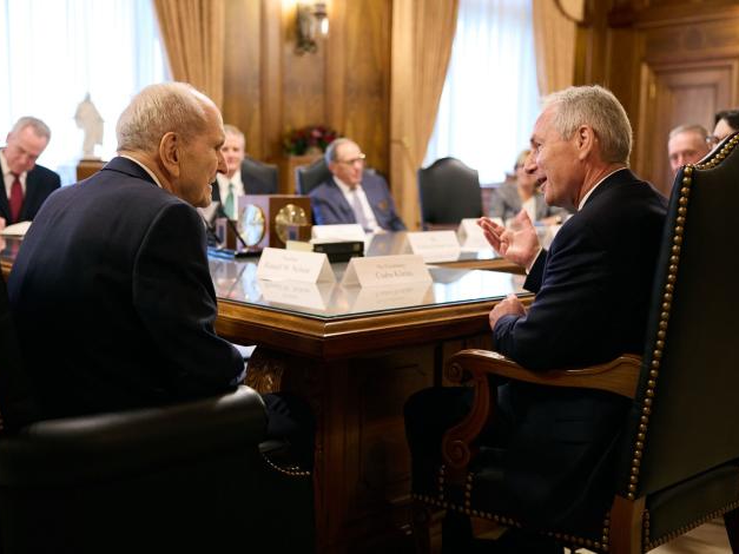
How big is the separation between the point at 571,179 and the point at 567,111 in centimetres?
15

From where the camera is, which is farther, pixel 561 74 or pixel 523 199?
pixel 561 74

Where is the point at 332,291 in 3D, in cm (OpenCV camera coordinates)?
(-10, 4, 247)

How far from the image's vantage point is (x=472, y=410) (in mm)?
1980

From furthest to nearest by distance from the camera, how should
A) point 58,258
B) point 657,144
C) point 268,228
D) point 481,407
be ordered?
1. point 657,144
2. point 268,228
3. point 481,407
4. point 58,258

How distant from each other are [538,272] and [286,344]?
75 centimetres

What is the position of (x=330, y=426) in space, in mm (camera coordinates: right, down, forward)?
(-101, 389, 2326)

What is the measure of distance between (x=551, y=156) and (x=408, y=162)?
5580 millimetres

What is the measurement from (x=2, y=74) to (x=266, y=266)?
3.57 meters

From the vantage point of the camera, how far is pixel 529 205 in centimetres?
548

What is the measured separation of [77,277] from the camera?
161cm

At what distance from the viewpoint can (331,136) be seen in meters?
7.01

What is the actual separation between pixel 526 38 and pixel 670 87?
1469 millimetres

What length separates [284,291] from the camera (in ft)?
8.08

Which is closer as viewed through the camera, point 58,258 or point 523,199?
point 58,258

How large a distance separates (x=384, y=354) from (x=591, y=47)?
7.44 metres

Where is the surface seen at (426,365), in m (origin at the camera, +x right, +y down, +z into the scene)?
(0.16, 0.26, 2.59)

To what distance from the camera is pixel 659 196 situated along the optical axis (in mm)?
1911

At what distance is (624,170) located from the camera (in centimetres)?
197

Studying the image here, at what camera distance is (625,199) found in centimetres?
184

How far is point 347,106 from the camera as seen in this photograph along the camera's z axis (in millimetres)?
7309

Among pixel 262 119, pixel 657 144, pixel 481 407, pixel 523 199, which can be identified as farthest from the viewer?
pixel 657 144
